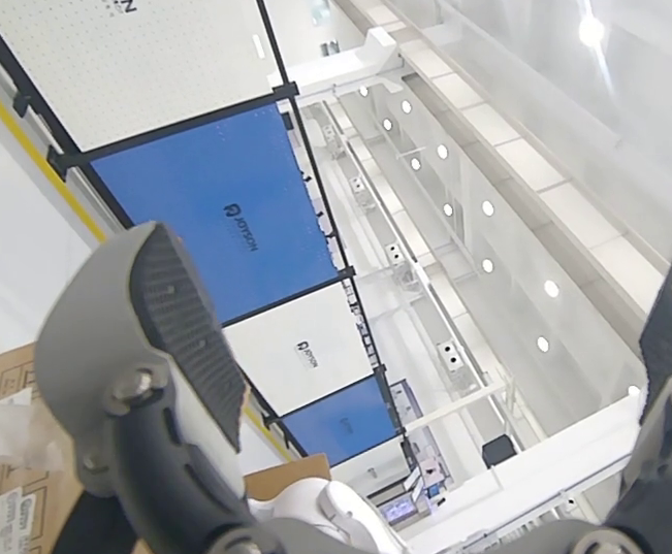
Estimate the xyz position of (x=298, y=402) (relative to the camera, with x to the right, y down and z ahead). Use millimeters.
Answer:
(-321, 1128, 4646)

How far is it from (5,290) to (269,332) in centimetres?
214.1

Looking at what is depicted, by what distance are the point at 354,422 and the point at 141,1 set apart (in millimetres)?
4179

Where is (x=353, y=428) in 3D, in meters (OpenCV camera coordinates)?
(0.190, 1.573, 5.285)

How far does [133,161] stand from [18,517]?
2.531m

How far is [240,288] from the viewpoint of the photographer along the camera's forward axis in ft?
11.377

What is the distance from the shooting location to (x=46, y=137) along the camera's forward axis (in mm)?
2485

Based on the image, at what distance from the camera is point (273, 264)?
339.6 centimetres

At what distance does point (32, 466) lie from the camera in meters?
0.355

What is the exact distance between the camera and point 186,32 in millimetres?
2232

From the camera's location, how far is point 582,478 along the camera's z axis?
6875 millimetres

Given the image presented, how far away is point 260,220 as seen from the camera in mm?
3095

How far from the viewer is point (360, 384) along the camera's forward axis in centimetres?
471.0

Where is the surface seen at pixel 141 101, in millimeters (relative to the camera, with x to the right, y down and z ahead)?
(-903, -821, 2404)

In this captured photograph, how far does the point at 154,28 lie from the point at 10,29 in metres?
0.528

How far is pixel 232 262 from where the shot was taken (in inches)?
129.66
